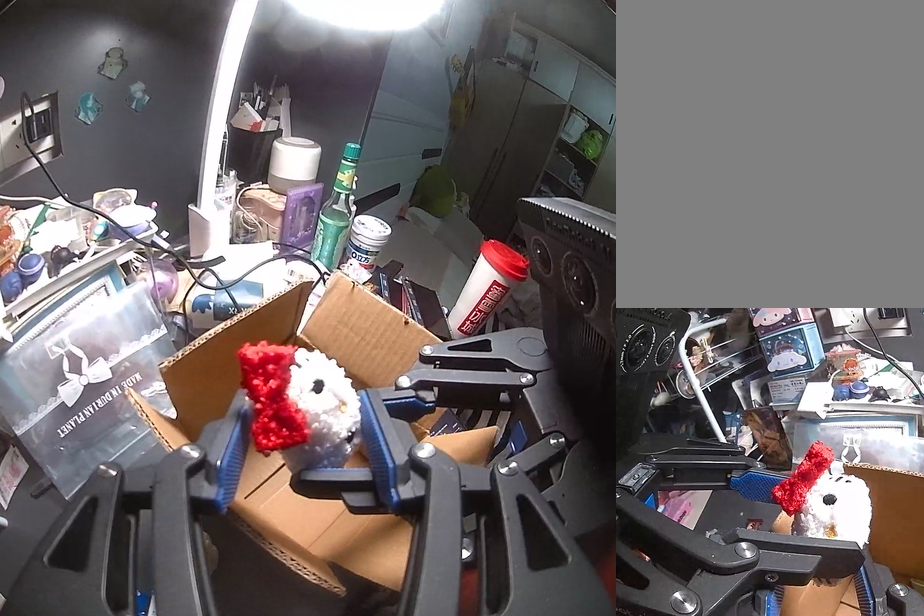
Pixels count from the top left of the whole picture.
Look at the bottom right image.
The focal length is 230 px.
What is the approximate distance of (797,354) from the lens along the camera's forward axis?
37.5cm

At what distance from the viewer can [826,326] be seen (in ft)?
1.477

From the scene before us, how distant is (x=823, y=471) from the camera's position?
0.346ft

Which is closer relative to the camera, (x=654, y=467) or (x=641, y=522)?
(x=641, y=522)

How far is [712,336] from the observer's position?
16.91 inches

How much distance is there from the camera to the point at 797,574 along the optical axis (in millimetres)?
72

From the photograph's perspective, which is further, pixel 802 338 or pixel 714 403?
pixel 714 403

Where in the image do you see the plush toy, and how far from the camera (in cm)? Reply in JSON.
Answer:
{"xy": [840, 502], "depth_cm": 9.4}

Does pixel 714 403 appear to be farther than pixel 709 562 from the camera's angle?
Yes

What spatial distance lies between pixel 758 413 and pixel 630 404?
1.311ft

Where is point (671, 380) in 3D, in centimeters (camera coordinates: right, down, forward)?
(-21.7, -17.5, 44.0)

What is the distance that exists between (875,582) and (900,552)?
0.176 m

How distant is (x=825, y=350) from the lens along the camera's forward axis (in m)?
0.482

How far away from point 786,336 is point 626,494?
0.385m

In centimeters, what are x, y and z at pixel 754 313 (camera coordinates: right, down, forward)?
(-4.3, -27.6, 36.2)

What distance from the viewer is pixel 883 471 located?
16.0 centimetres

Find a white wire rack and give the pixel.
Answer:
(698, 383)

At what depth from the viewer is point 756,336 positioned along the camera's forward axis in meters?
0.526

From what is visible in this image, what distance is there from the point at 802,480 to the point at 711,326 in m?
0.439
